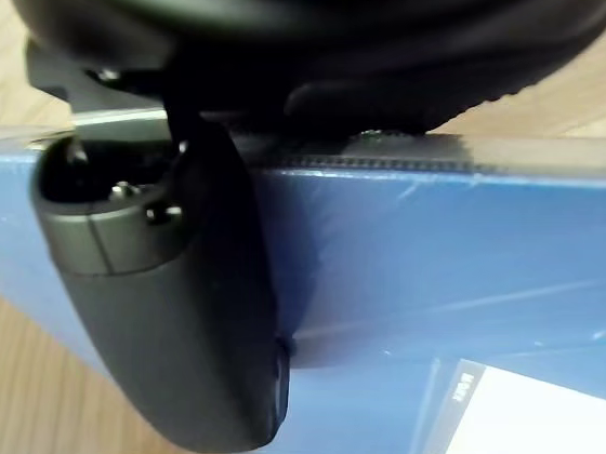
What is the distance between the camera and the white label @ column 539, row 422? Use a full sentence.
Relative to the camera, the white label @ column 539, row 422 sits at a depth of 96 mm.

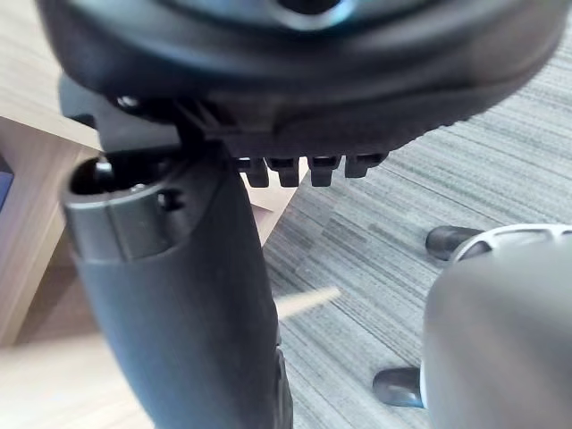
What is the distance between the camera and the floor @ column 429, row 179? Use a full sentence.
Relative to the camera, the floor @ column 429, row 179 sits at a depth of 566 mm.

